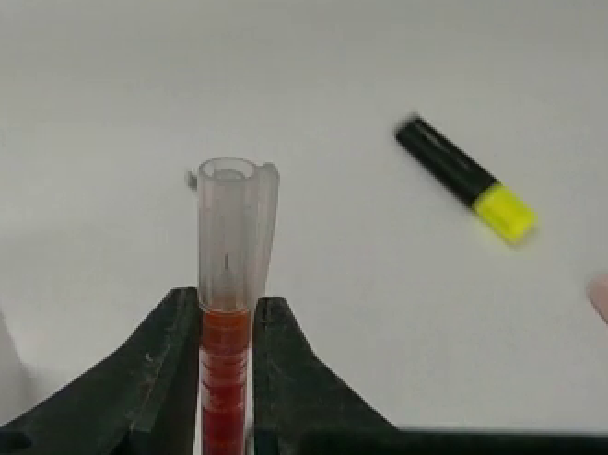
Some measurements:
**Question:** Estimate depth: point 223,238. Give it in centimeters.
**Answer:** 13.5 cm.

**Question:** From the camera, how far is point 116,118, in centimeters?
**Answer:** 45.6 cm.

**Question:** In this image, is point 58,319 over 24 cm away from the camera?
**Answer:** Yes.

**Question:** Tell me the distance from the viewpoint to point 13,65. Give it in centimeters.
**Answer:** 46.3 cm.

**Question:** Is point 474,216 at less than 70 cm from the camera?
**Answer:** Yes.

